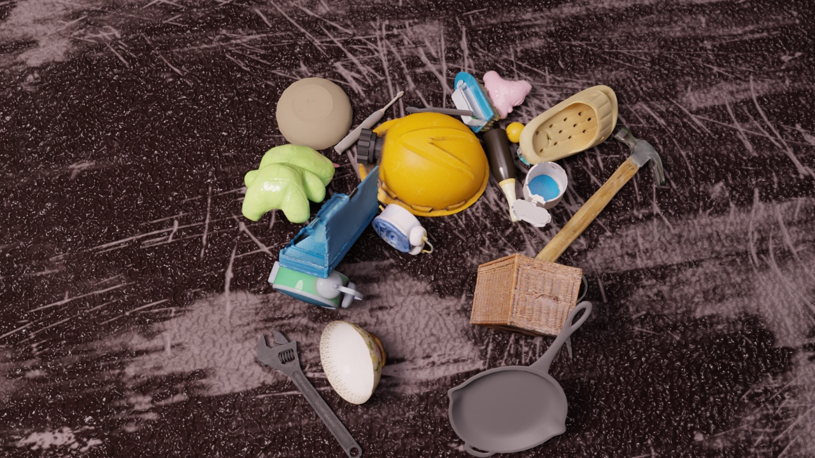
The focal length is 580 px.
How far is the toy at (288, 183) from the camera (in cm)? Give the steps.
Opposite edges: (243, 180), (331, 180)
Real span ~ 15.9 cm
Span in the image = 331 - 243 = 88 px
Depth = focal length * real span / span in the image = 580 * 15.9 / 88 = 104.8 cm
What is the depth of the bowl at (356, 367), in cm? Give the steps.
Opposite edges: (352, 323), (352, 403)
Real span ~ 13.9 cm
Span in the image = 403 - 323 = 80 px
Depth = focal length * real span / span in the image = 580 * 13.9 / 80 = 100.8 cm
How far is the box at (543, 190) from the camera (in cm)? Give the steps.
Opposite edges: (555, 162), (526, 222)
Real span ~ 12.1 cm
Span in the image = sqrt((555 - 526)**2 + (222 - 162)**2) = 67 px
Depth = focal length * real span / span in the image = 580 * 12.1 / 67 = 104.7 cm
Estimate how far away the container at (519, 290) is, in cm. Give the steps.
Opposite edges: (476, 284), (576, 303)
Real span ~ 17.4 cm
Span in the image = sqrt((576 - 476)**2 + (303 - 284)**2) = 102 px
Depth = focal length * real span / span in the image = 580 * 17.4 / 102 = 98.9 cm
